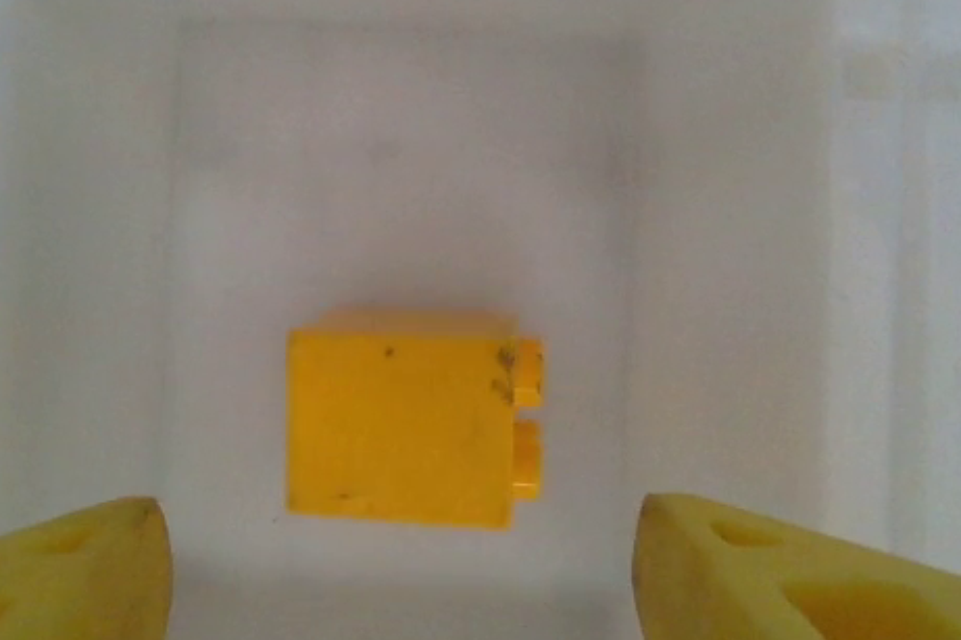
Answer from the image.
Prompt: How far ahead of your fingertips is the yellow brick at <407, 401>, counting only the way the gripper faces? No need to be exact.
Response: 3cm

